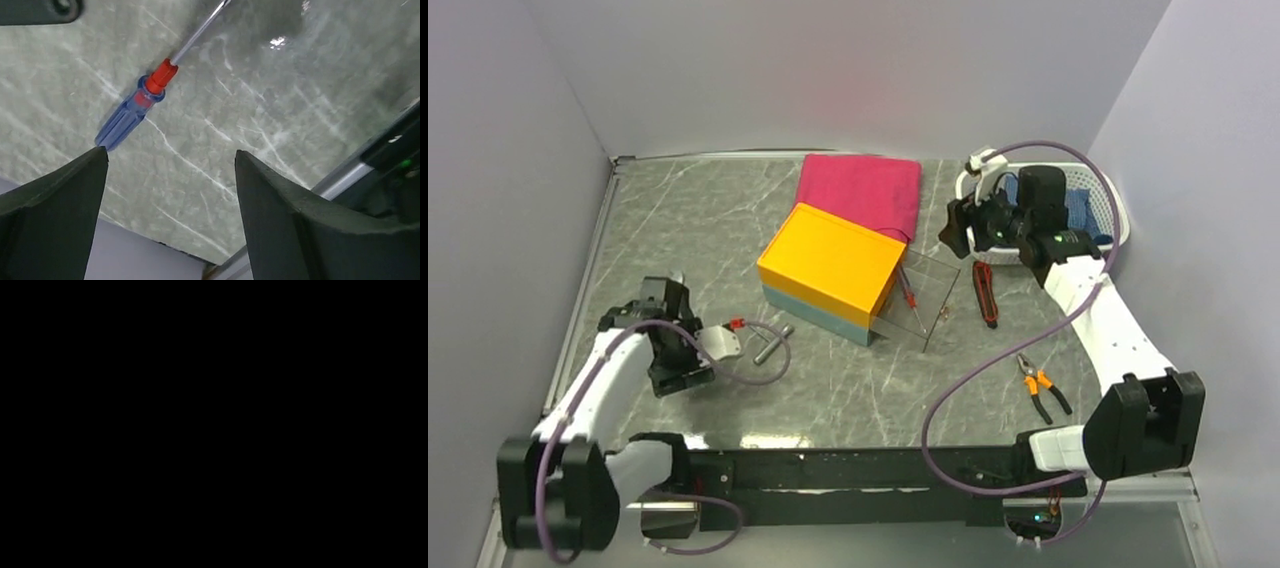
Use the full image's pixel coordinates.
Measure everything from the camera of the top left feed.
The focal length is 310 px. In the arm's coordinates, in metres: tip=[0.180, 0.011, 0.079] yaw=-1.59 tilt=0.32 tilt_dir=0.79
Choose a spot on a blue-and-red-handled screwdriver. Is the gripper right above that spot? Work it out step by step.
Blue-and-red-handled screwdriver: at (138, 97)
Going straight down, the gripper lands at: (201, 80)
Error right in the picture ~ -0.041 m
Error up in the picture ~ -0.014 m
Picture right, in the arm's axes = (cos(yaw), sin(yaw)) = (cos(-1.59), sin(-1.59)) = (-0.019, -1.000)
Picture up, in the arm's axes = (-sin(yaw), cos(yaw)) = (1.000, -0.019)
Move = error right * picture right + error up * picture up = -0.041 * (-0.019, -1.000) + (-0.014) * (1.000, -0.019) = (-0.013, 0.041) m
Goal = tip + move = (0.180, 0.011) + (-0.013, 0.041) = (0.167, 0.052) m
Distance to move = sqrt((-0.013)**2 + 0.041**2) = 0.043 m
Lined up (within 0.02 m)? 0.043 >= 0.02, so no
